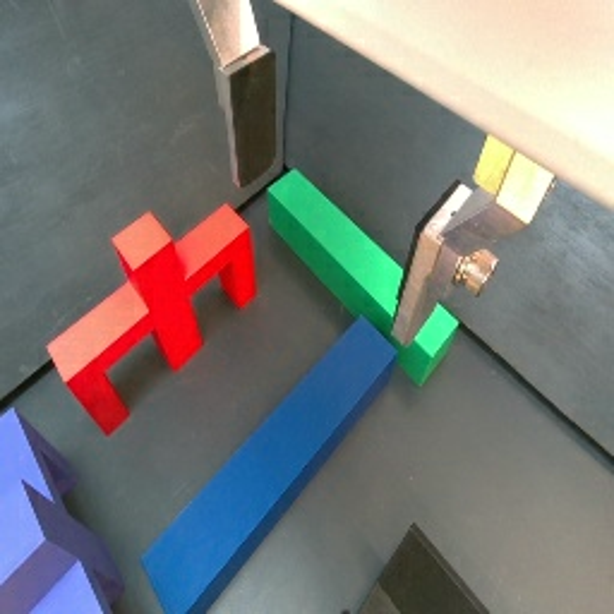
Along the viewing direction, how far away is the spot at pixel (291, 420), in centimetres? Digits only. 26.2
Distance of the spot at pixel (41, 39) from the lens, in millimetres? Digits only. 301
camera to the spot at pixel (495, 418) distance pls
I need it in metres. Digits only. 0.302
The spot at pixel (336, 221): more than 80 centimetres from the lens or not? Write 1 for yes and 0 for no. 0
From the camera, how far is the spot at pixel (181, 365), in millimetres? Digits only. 323
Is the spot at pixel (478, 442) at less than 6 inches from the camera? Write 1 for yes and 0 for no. 0
